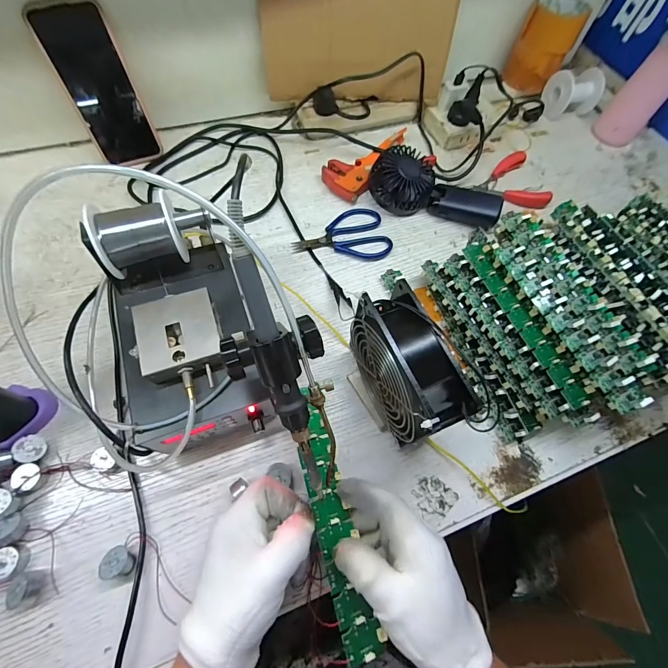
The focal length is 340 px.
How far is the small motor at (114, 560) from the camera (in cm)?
27.9
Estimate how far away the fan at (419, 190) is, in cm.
47.3
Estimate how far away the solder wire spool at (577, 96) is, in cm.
57.6
